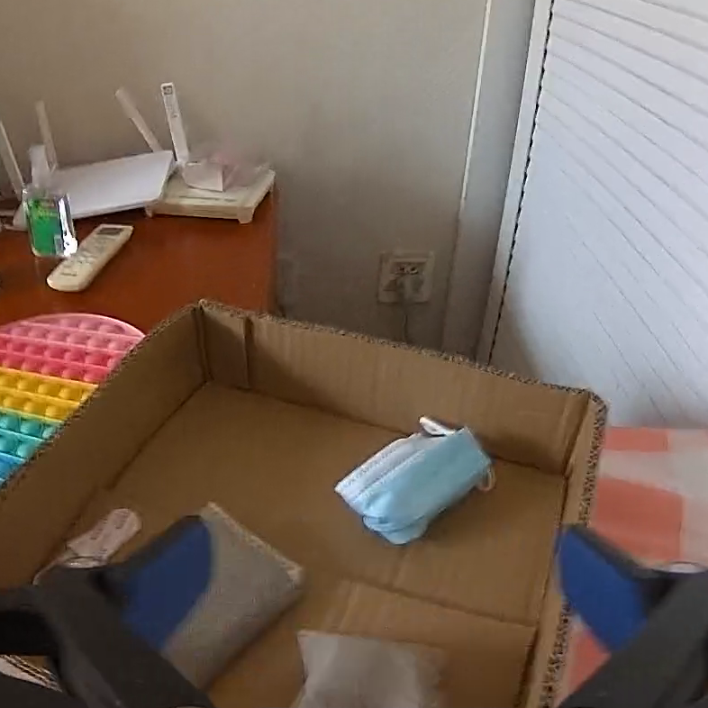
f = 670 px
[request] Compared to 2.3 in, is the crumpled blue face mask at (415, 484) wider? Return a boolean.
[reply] false
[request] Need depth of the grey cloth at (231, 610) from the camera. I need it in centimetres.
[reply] 28.4 cm
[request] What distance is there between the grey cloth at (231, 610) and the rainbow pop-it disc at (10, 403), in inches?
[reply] 9.6 in
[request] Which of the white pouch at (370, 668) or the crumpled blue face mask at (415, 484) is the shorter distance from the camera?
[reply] the white pouch
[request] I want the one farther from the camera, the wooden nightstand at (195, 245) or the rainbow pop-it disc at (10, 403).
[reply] the wooden nightstand
